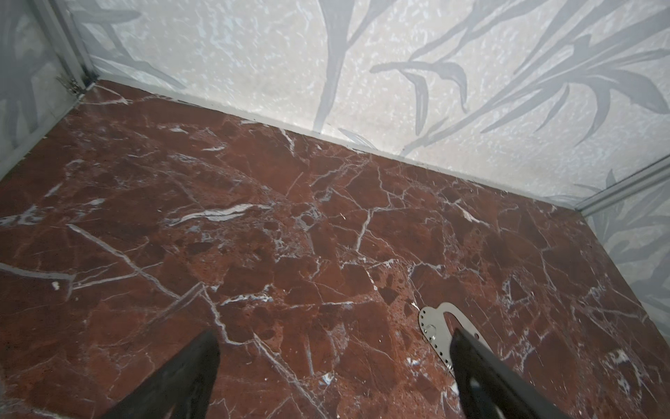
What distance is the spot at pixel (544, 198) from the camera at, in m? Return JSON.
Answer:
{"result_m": 0.64}
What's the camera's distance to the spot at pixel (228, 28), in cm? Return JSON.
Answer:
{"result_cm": 35}
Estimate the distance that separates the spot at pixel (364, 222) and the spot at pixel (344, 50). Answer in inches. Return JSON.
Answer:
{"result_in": 10}
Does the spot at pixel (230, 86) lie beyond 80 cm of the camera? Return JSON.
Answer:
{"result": false}
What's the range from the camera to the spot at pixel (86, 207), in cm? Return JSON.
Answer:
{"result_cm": 27}
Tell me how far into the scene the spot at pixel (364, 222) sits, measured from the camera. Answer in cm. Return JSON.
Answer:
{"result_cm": 39}
